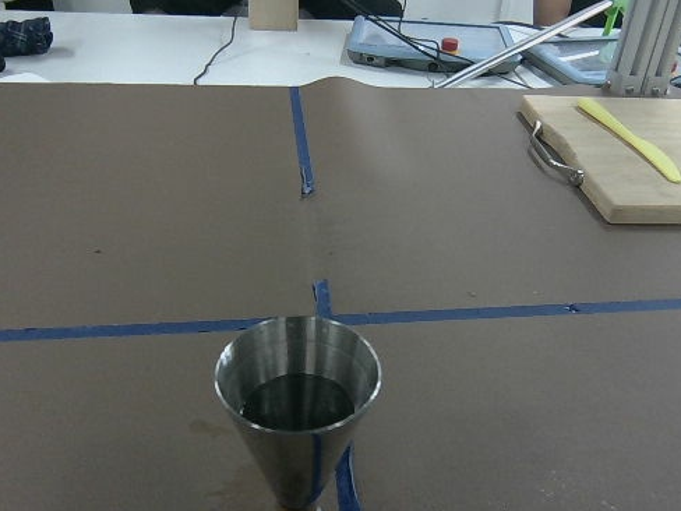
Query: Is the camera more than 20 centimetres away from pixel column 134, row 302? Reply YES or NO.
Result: YES
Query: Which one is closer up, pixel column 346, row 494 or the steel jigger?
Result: The steel jigger
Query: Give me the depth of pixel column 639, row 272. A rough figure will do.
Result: 44 centimetres
